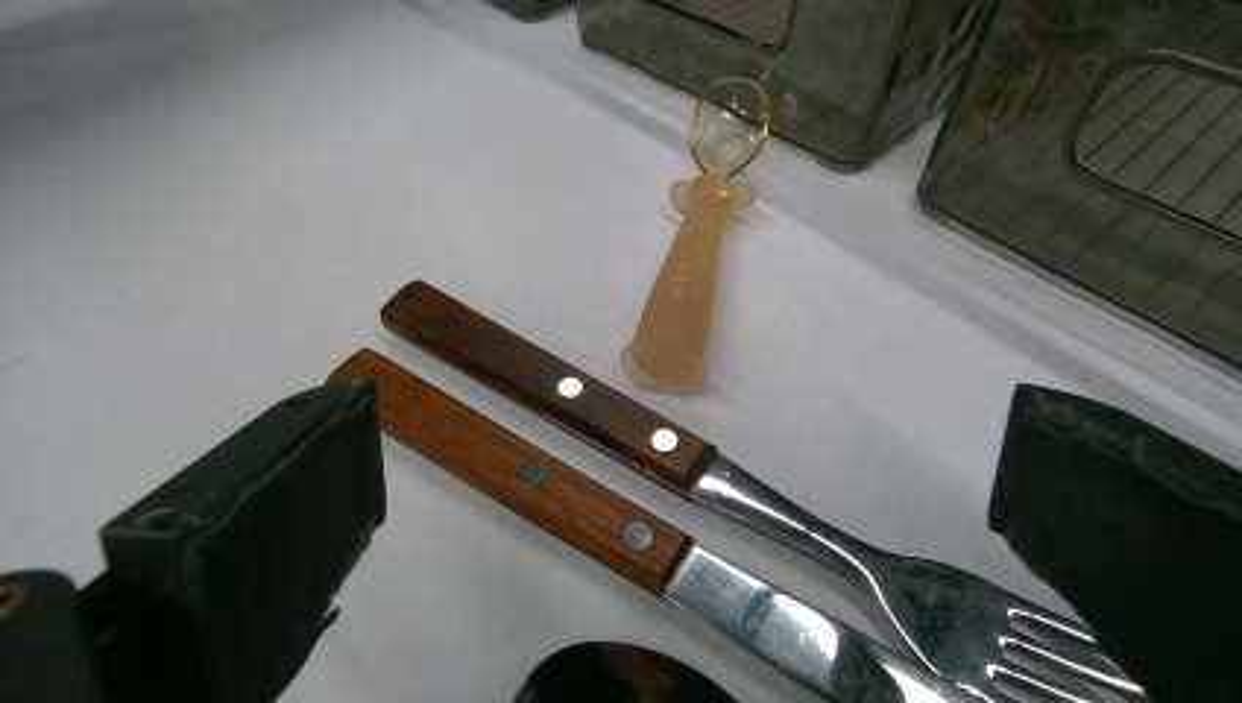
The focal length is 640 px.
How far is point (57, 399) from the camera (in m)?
0.17
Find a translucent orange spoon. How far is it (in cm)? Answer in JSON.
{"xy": [660, 358], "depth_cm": 15.7}
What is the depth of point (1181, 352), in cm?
16.4
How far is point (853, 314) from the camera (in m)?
0.18
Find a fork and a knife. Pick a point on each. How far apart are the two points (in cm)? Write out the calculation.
Fork: pixel (1012, 651), depth ≈ 11.8 cm
Knife: pixel (842, 666), depth ≈ 11.5 cm
Gap across the image ≈ 3.3 cm
Depth gap = 11.8 − 11.5 = 0.3 cm
Distance = √(gap across the image² + depth gap²) = √(3.3² + 0.3²) = 3.3 cm
